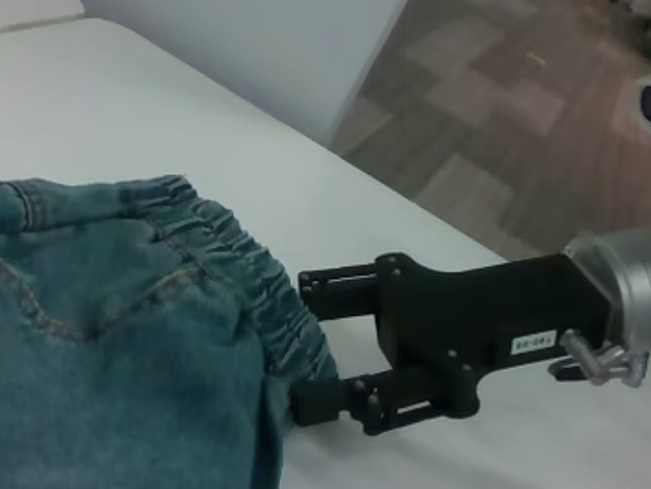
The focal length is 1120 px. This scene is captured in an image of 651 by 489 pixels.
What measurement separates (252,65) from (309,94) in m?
0.049

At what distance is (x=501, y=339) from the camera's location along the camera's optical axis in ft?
1.490

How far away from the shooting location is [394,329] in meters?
0.455

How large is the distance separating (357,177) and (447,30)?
3.728m

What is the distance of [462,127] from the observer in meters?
3.403

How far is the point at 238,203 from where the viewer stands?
65.8 centimetres

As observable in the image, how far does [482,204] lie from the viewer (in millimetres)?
2897

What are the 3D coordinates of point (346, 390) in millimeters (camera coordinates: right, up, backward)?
(9, -60, -460)

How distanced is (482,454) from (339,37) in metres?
0.371

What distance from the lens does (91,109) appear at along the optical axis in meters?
0.671

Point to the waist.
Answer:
(227, 250)

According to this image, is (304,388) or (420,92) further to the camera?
(420,92)

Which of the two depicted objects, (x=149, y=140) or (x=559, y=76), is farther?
(x=559, y=76)

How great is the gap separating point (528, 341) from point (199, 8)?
470mm

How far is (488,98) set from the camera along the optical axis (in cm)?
383.5

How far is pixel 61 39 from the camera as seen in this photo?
2.443 feet

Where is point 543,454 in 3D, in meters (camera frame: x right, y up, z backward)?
(0.110, -0.107, -0.576)

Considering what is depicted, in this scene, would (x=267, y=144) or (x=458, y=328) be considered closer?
(x=458, y=328)
